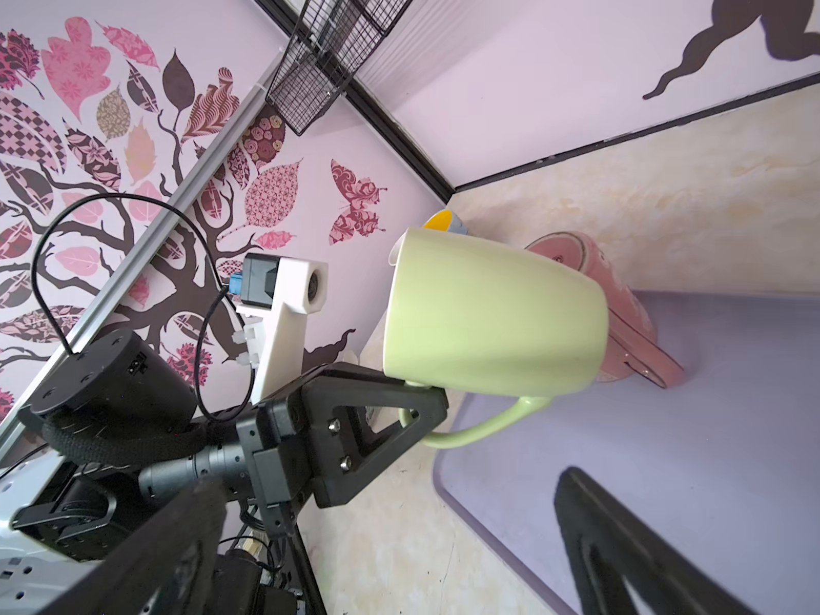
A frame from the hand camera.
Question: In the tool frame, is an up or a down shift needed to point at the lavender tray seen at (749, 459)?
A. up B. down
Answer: B.

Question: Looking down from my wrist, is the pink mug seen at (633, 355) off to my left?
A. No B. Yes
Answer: A.

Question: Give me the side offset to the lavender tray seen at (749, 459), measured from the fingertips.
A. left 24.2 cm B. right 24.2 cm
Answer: B.

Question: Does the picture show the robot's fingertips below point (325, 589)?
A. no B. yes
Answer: A.

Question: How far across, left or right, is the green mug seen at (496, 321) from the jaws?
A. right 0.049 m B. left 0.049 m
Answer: A.

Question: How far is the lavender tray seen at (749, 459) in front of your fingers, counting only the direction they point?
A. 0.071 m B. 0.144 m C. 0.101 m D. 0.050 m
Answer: C.

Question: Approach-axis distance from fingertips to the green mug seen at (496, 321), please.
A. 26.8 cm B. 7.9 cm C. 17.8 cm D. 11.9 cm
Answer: B.

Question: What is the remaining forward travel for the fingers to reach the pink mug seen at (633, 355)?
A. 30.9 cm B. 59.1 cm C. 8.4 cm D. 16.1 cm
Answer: D.

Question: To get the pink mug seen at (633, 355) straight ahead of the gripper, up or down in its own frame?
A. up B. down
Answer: B.

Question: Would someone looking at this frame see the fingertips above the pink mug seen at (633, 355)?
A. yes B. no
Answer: B.

